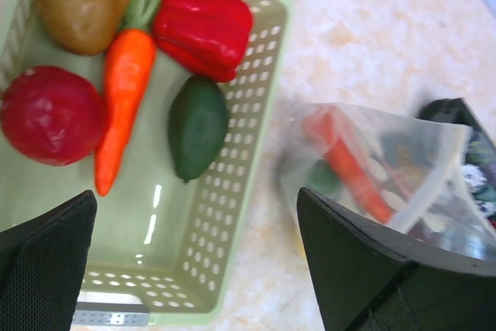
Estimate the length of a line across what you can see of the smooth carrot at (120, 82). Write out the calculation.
Real span ≈ 3.6 cm
Endpoints: (104, 78), (145, 90)
Span in pixels = √((145 - 104)² + (90 - 78)²) = 43 px
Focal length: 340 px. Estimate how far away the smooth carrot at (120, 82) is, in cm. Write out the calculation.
Depth = focal length · real span / span in pixels = 340 · 3.6 / 43 = 28.5 cm
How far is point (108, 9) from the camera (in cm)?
25.4
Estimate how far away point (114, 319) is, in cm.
24.3
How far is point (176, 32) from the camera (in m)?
0.280
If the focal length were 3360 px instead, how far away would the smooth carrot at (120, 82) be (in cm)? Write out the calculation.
Depth = focal length · real span / span in pixels = 3360 · 3.6 / 43 = 281.3 cm
